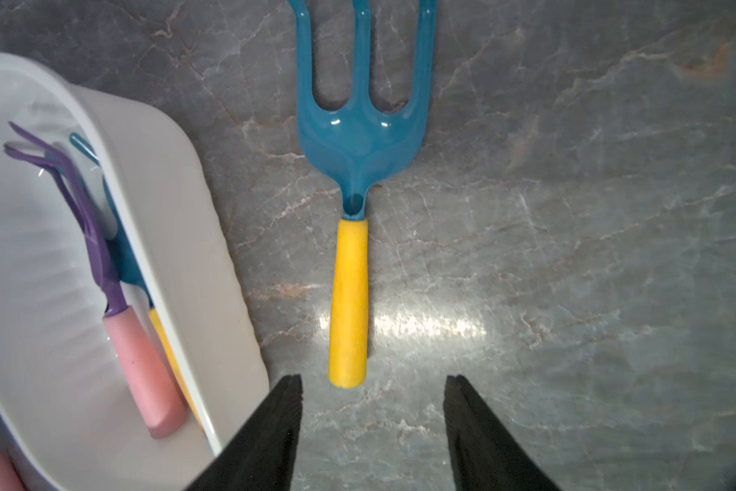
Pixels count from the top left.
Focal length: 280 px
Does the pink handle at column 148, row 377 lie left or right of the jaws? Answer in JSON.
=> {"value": "left"}
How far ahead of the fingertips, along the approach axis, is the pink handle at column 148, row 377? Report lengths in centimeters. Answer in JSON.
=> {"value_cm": 7.4}
